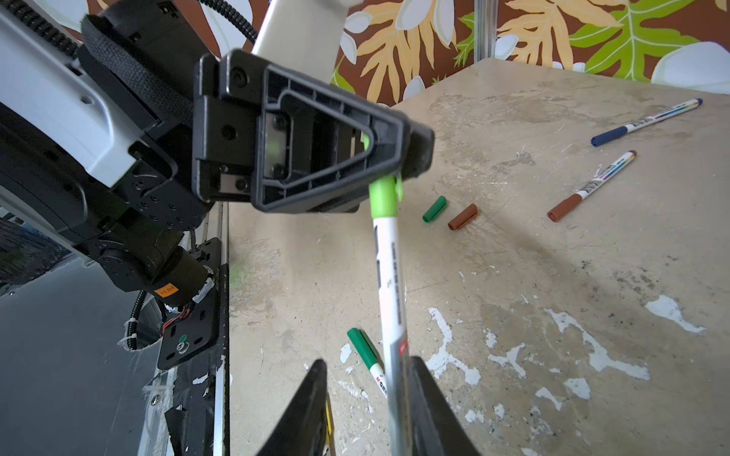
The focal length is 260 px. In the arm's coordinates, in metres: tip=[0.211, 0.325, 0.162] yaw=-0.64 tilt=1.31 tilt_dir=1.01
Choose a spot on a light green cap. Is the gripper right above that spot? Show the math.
Light green cap: pixel (383, 195)
Where the gripper would land: (417, 449)
Error right in the image: about 0.020 m (measured in the arm's xy plane; from this camera angle, the point appears left of the landing spot)
Error up in the image: about 0.047 m
Image right, in the arm's axes = (cos(yaw), sin(yaw)) = (cos(-0.64), sin(-0.64)) = (0.802, -0.597)
Image up, in the arm's axes = (-sin(yaw), cos(yaw)) = (0.597, 0.802)
Move = error right * image right + error up * image up = 0.020 * (0.802, -0.597) + 0.047 * (0.597, 0.802) = (0.044, 0.026) m
Goal = tip + move = (0.211, 0.325) + (0.044, 0.026) = (0.255, 0.351) m
Distance to move = sqrt(0.044^2 + 0.026^2) = 0.051 m
Lined up (within 0.02 m)? 0.051 >= 0.02, so no
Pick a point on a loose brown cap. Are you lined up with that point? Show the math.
Loose brown cap: pixel (463, 216)
Where the gripper would land: (417, 449)
Error right in the image: about 0.091 m
Error up in the image: about 0.206 m
Image right, in the arm's axes = (cos(yaw), sin(yaw)) = (cos(-0.64), sin(-0.64)) = (0.802, -0.597)
Image up, in the arm's axes = (-sin(yaw), cos(yaw)) = (0.597, 0.802)
Move = error right * image right + error up * image up = 0.091 * (0.802, -0.597) + 0.206 * (0.597, 0.802) = (0.196, 0.111) m
Goal = tip + move = (0.211, 0.325) + (0.196, 0.111) = (0.407, 0.436) m
Distance to move = sqrt(0.196^2 + 0.111^2) = 0.225 m
Lined up (within 0.02 m)? 0.225 >= 0.02, so no
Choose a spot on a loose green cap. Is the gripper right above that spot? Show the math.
Loose green cap: pixel (434, 208)
Where the gripper would land: (417, 449)
Error right in the image: about 0.062 m
Error up in the image: about 0.230 m
Image right, in the arm's axes = (cos(yaw), sin(yaw)) = (cos(-0.64), sin(-0.64)) = (0.802, -0.597)
Image up, in the arm's axes = (-sin(yaw), cos(yaw)) = (0.597, 0.802)
Move = error right * image right + error up * image up = 0.062 * (0.802, -0.597) + 0.230 * (0.597, 0.802) = (0.187, 0.147) m
Goal = tip + move = (0.211, 0.325) + (0.187, 0.147) = (0.398, 0.472) m
Distance to move = sqrt(0.187^2 + 0.147^2) = 0.238 m
Lined up (within 0.02 m)? 0.238 >= 0.02, so no
